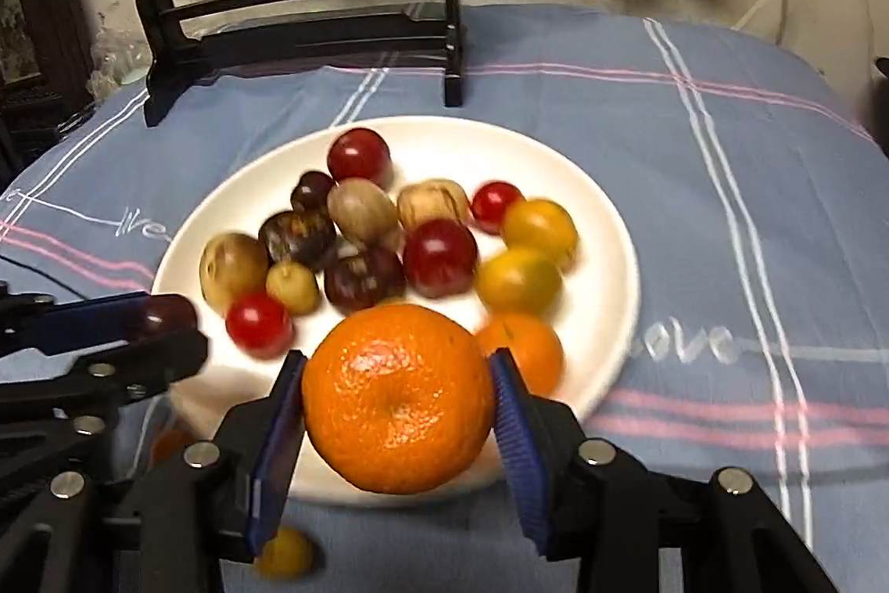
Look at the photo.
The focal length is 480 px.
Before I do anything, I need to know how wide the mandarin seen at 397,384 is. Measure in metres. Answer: 0.043
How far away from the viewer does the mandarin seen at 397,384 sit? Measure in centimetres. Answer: 10.0
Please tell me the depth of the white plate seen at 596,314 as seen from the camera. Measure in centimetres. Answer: 21.4
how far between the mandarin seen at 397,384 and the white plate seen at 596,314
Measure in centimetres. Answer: 14.8
